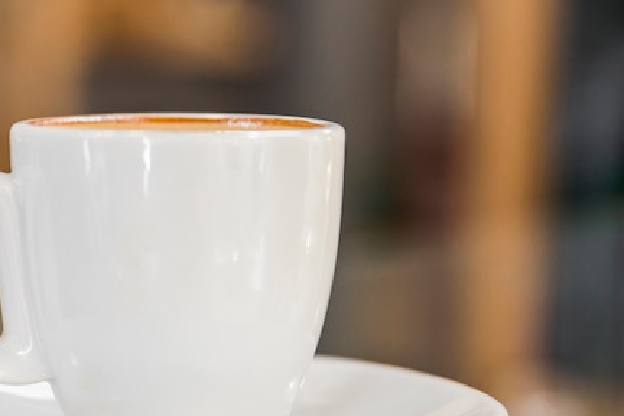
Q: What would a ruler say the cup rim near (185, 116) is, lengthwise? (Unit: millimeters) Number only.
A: 64
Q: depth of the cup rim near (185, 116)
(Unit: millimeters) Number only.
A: 416
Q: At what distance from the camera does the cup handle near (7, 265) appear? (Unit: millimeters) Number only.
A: 407
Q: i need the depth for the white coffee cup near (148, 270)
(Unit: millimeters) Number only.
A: 378
